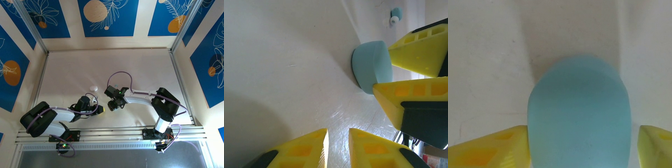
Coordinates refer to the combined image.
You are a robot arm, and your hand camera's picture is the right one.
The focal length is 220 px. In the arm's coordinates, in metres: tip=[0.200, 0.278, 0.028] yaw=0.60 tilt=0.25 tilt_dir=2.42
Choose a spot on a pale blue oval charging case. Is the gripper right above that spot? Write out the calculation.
Pale blue oval charging case: pixel (579, 125)
Spot straight below the gripper: (585, 136)
Gap right in the image ≈ -0.002 m
Gap up in the image ≈ 0.012 m
Image right, in the arm's axes = (cos(yaw), sin(yaw)) = (cos(0.60), sin(0.60)) = (0.825, 0.565)
Image up, in the arm's axes = (-sin(yaw), cos(yaw)) = (-0.565, 0.825)
Move = gap right * image right + gap up * image up = -0.002 * (0.825, 0.565) + 0.012 * (-0.565, 0.825) = (-0.008, 0.009) m
Target = tip + move = (0.200, 0.278) + (-0.008, 0.009) = (0.192, 0.287) m
Length of the move = sqrt((-0.008)^2 + 0.009^2) = 0.012 m
Lined up (within 0.02 m)? 0.012 < 0.02, so yes
